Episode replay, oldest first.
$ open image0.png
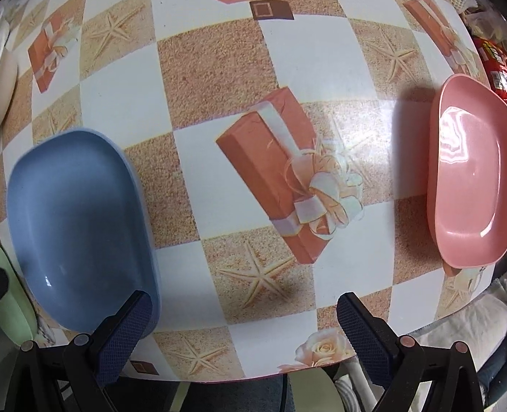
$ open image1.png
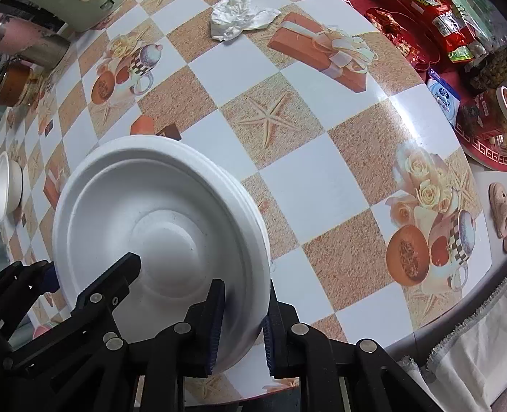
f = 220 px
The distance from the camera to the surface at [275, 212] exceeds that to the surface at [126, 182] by 2.1 in.
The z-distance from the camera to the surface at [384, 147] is 5.9 in.
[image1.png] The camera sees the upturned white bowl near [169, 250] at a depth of 5.5 in.
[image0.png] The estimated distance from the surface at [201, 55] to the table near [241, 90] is 1.3 in.
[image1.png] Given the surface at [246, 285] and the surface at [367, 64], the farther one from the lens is the surface at [367, 64].
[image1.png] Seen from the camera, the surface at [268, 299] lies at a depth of 3.4 in.
